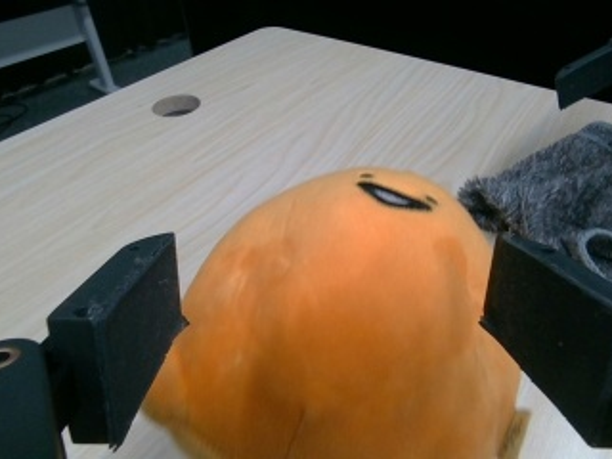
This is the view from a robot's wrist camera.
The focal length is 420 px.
What's the z-distance of the orange plush toy seen at 341,316 from the camera, in centimeters?
About 9.5 cm.
The orange plush toy seen at 341,316 from the spot at 494,320, distance, in centimeters?
About 3.6 cm.
How far does the camera sit from the spot at 262,226, in centimeters?
About 12.3 cm.
Compute the norm of the vector from the spot at 262,226 to the spot at 509,331. Give it in centimeters.
About 6.9 cm.
Which is the closer of the two, the spot at 20,29 or the spot at 509,331?
The spot at 509,331.
From this vantage point, how far off is the spot at 488,368, in centimeters?
About 12.2 cm.
